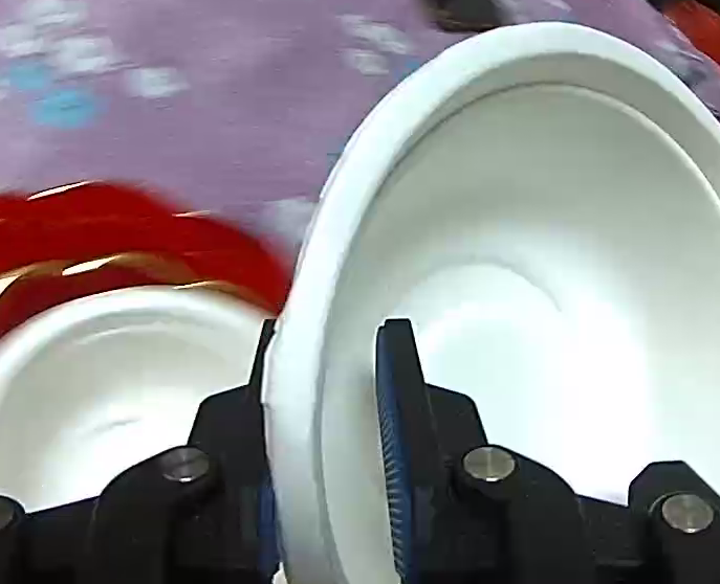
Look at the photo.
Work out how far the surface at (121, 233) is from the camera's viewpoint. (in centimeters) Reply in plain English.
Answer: About 20.5 cm.
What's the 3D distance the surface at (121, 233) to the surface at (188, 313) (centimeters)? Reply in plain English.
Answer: 3.9 cm
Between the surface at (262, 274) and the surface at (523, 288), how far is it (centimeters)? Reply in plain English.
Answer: Around 9.9 cm.
